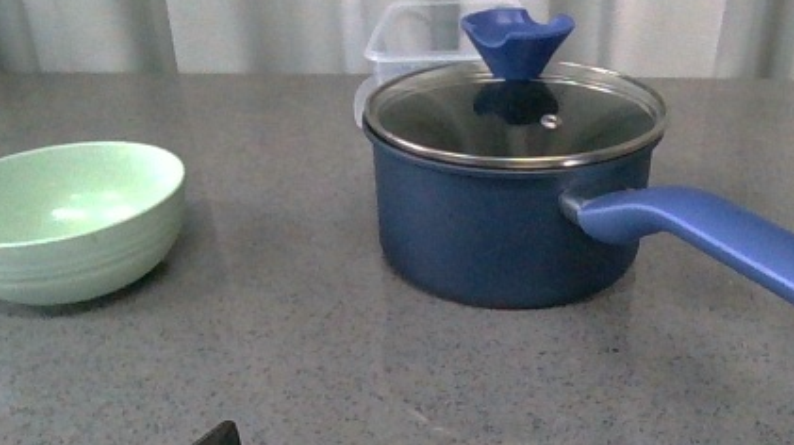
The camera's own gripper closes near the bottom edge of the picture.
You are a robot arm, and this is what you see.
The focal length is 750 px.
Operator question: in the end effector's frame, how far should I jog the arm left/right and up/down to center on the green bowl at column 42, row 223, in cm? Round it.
left: 27 / down: 13
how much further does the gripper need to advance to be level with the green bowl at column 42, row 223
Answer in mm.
330
